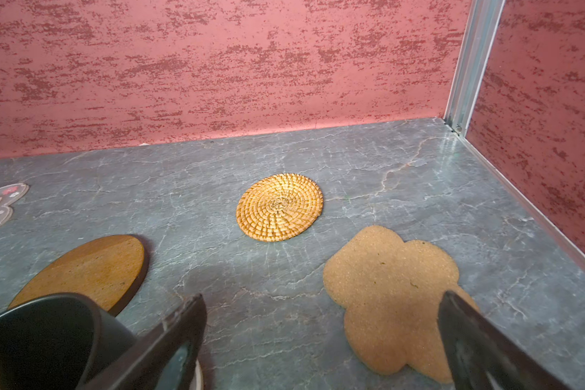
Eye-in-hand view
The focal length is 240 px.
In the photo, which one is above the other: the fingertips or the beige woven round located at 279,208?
The beige woven round located at 279,208.
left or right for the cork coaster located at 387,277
Right.
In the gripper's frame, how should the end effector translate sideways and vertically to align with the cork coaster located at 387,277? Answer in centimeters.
6 centimetres to the right; 8 centimetres down.
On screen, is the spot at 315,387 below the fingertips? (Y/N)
Y.
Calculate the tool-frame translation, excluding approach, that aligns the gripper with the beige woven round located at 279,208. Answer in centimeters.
5 centimetres to the left; 8 centimetres down.
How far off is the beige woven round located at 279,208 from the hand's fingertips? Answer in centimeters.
20 centimetres.
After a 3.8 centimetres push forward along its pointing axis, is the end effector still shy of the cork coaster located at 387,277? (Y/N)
Y.
